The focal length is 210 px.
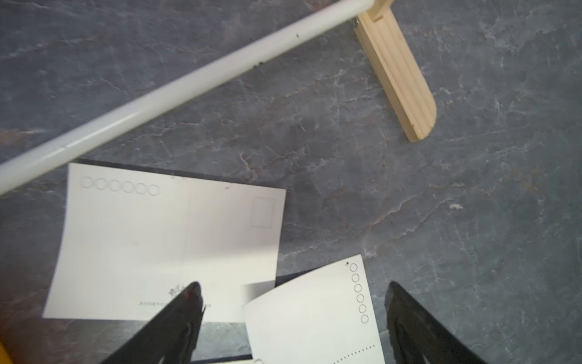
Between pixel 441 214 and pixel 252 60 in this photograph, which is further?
pixel 441 214

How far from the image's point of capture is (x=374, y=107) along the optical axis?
0.180 metres

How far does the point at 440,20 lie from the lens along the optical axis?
0.193 meters

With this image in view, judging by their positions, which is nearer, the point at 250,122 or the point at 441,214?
the point at 250,122

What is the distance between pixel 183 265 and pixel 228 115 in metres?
0.108

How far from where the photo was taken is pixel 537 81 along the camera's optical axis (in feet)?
0.692

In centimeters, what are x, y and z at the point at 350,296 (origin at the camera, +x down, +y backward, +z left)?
(8.7, -17.2, -4.9)

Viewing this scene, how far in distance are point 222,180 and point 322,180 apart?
0.259 feet

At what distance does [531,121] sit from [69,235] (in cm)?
40.7

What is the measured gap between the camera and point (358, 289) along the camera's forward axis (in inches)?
6.82

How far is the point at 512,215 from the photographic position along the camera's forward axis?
201mm

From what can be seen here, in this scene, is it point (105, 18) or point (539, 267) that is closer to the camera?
point (105, 18)

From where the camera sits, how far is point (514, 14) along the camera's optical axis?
0.208m

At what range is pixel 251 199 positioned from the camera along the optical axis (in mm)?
159

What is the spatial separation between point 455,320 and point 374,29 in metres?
0.247

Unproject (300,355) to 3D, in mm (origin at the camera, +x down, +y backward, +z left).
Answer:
(124, -163, -7)

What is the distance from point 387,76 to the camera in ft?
0.564

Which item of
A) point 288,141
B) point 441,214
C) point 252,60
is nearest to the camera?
point 252,60

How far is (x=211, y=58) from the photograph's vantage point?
0.158 m

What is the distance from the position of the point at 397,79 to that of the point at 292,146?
0.102 m

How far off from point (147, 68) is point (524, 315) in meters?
0.385

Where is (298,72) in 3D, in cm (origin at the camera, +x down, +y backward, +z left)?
(-8.4, -16.9, -0.6)

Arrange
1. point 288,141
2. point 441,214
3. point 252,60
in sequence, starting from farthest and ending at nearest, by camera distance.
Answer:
point 441,214 → point 288,141 → point 252,60
